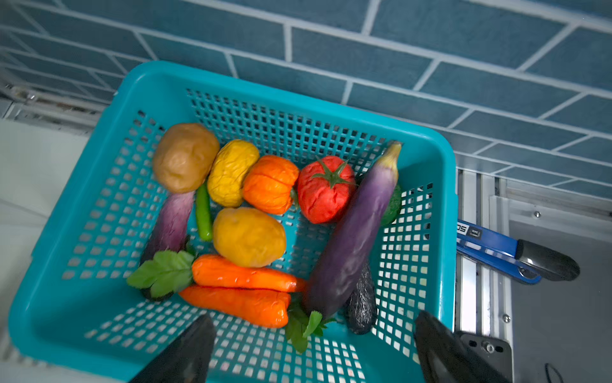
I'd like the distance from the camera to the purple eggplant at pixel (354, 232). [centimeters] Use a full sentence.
Looking through the camera, the purple eggplant at pixel (354, 232) is about 21.8 cm away.
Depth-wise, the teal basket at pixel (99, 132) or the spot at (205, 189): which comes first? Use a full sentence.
Comparing the teal basket at pixel (99, 132) and the spot at (205, 189), the smaller distance from the camera belongs to the teal basket at pixel (99, 132).
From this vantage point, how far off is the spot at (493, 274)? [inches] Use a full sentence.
In this image, the depth of the spot at (493, 274) is roughly 11.8 in.
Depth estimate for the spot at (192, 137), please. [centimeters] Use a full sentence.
The camera sees the spot at (192, 137) at a depth of 24.8 cm.
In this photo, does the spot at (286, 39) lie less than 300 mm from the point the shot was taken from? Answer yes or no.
yes
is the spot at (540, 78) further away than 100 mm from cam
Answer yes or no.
yes
